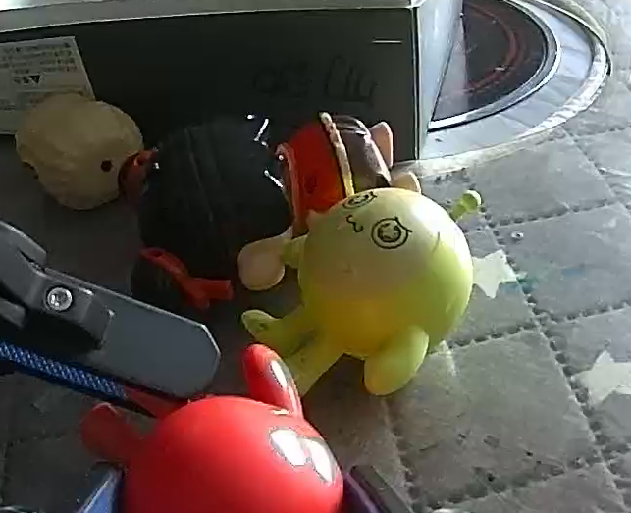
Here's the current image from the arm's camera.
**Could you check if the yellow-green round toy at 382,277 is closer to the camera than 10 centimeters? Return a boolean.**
false

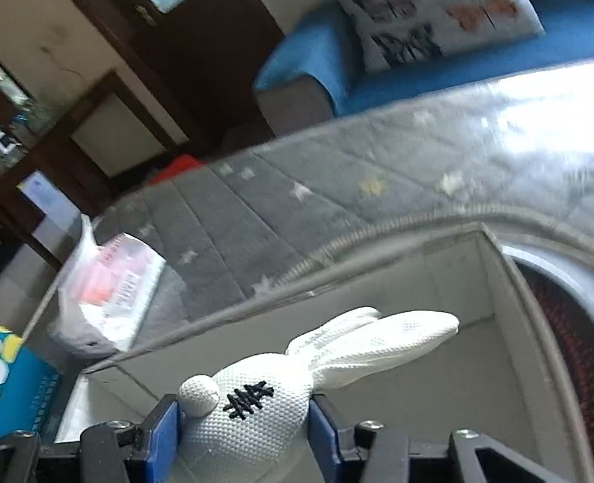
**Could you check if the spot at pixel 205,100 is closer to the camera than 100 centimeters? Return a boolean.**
false

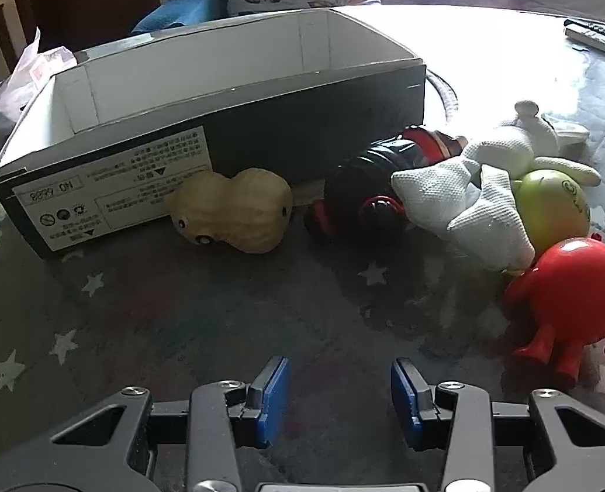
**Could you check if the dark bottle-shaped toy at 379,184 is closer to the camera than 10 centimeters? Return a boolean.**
false

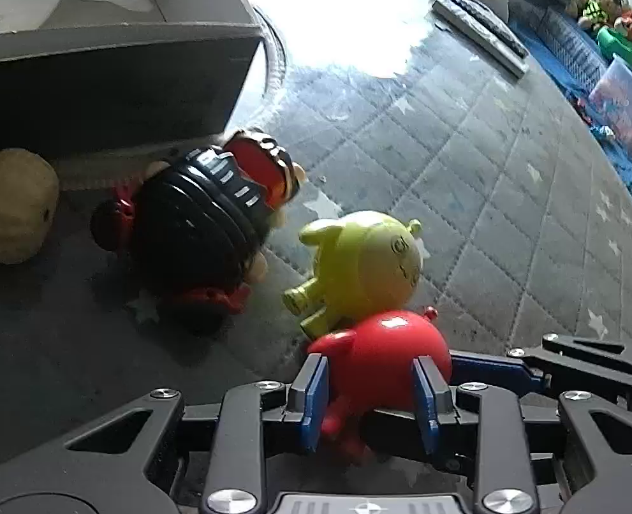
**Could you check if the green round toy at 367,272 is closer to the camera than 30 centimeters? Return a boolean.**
true

